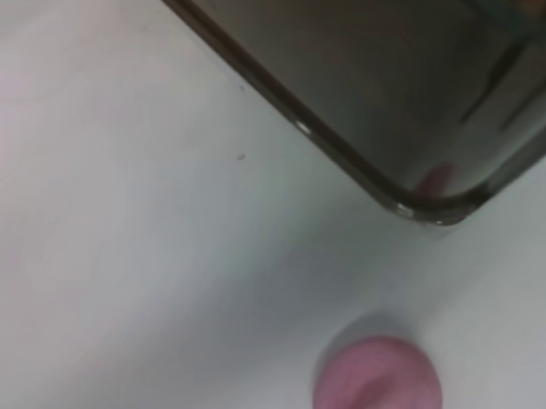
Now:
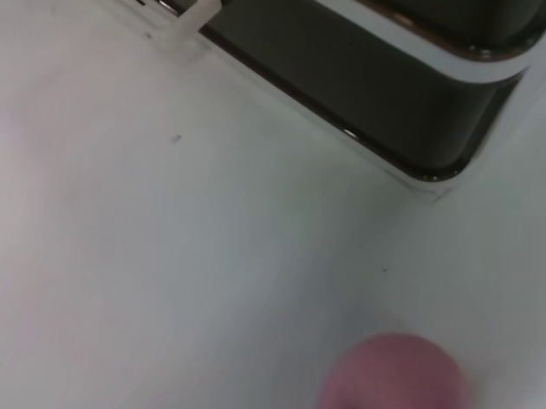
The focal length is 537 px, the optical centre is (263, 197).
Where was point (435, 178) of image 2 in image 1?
[439, 223]
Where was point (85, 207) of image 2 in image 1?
[164, 201]
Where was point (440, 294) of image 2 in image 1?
[430, 308]
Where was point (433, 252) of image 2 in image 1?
[429, 276]
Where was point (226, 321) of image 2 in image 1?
[268, 306]
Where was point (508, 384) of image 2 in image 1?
[468, 379]
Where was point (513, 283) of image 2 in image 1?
[484, 307]
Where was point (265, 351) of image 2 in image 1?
[295, 332]
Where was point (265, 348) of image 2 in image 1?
[295, 330]
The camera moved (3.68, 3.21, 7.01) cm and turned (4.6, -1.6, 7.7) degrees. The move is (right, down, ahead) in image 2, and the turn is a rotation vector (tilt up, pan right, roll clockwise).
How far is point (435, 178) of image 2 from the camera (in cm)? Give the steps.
Same point in image 1: (439, 223)
Lens distortion: small
Without the rotation = (439, 223) rotated by (-4.6, 1.6, -7.7) degrees = (462, 242)
Parallax in y = 242 - 178 = 64 px
Pixels from centre = 242 - 197 = 45 px
Depth = (focal length * move down - pixels from centre * move ahead) / parallax = (537 * 3.21 - 45 * 7.01) / 64 = (1723.77 - 315.45) / 64 = 1408.32 / 64 = 22.0 cm
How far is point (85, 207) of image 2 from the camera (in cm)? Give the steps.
Same point in image 1: (164, 201)
Lens distortion: small
Without the rotation = (164, 201) rotated by (-4.6, 1.6, -7.7) degrees = (183, 256)
Parallax in x = 183 - 85 = 98 px
Pixels from centre = 183 - 263 = -80 px
Depth = (focal length * move right - pixels from centre * move ahead) / parallax = (537 * 3.68 - (-80) * 7.01) / 98 = (1976.16 - (-560.8)) / 98 = 2536.96 / 98 = 25.9 cm
